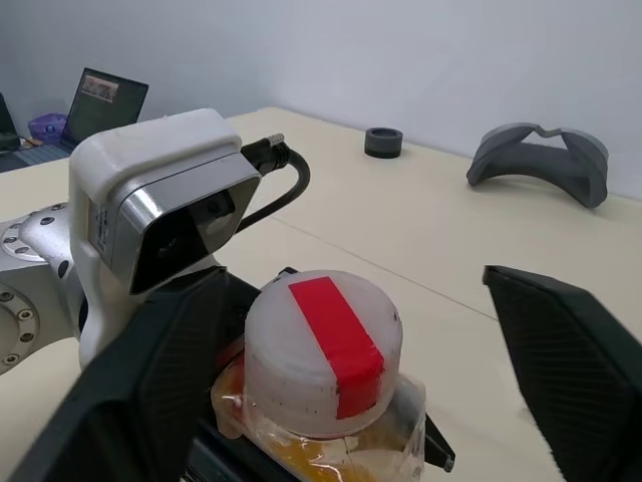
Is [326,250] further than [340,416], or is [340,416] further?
[326,250]

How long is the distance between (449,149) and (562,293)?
2.214ft

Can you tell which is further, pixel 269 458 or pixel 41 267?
pixel 41 267

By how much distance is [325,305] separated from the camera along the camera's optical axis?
0.106 metres

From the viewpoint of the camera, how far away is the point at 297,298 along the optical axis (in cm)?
10.9

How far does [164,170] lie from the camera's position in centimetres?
10.7

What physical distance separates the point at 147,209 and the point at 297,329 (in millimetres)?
49

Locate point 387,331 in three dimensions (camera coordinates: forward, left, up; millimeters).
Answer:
(101, -18, -23)

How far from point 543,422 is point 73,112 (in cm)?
125.2

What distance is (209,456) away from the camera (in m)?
0.120

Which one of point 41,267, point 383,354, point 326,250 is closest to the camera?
point 383,354

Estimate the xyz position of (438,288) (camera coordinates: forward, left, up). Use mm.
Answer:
(373, -117, -44)

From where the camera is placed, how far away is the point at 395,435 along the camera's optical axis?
4.29 inches

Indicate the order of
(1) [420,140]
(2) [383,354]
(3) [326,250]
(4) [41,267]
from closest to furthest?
(2) [383,354]
(4) [41,267]
(3) [326,250]
(1) [420,140]

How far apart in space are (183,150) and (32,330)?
0.131m

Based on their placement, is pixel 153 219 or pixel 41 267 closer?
pixel 153 219

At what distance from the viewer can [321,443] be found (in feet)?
0.334

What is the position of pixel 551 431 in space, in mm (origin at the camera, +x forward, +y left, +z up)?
(75, -45, -36)

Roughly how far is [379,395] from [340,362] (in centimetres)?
1.6

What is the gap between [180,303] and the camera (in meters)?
0.075

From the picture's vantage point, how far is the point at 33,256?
170mm

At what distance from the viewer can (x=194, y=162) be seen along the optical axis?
0.113 m

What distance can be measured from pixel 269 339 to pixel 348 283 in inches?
1.13
